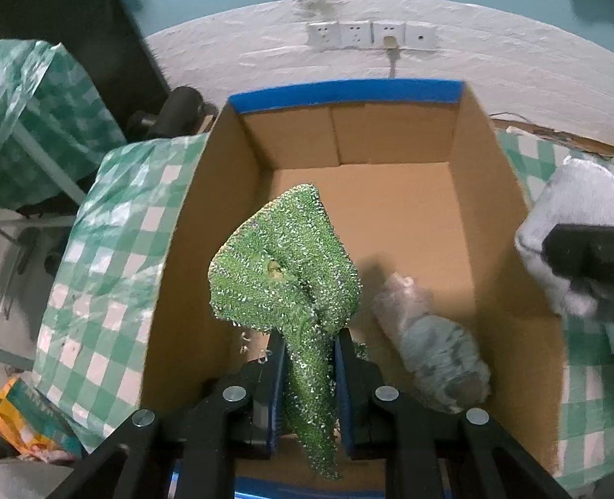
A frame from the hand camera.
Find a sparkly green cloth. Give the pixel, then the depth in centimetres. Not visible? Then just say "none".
289,266, 12.8 cm
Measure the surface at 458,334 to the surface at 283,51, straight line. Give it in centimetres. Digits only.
82.9
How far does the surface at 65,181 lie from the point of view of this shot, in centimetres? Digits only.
42.0
